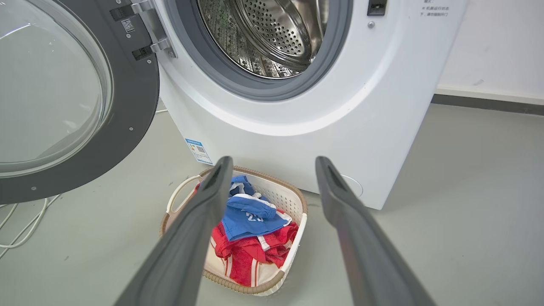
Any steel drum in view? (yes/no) yes
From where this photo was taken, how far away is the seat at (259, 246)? seat not visible
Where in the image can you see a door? (128, 106)
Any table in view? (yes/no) no
